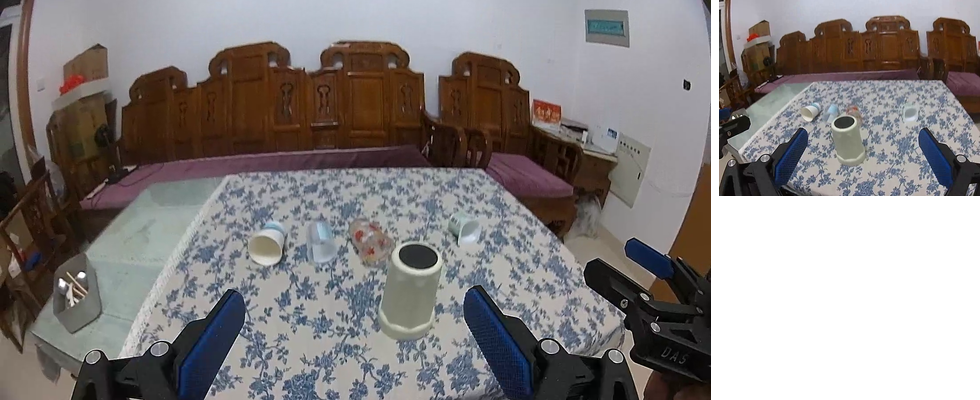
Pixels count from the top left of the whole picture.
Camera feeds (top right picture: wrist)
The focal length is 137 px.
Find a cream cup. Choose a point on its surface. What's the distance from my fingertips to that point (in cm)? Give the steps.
Where the fingertips would meet: pixel (864, 129), depth: about 12.9 cm
Cream cup: pixel (848, 140), depth: about 32.6 cm
Forward = object depth - fingertip depth = 32.6 - 12.9 = 19.7 cm
Right of the fingertips: about -3.7 cm
Down from the fingertips: about 8.5 cm
Straight-line distance = sqrt(forward^2 + right^2 + down^2) = sqrt(19.7^2 + (-3.7)^2 + 8.5^2) = 21.8 cm
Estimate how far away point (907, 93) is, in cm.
75.2
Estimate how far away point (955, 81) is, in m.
1.026
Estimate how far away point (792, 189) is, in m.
0.306
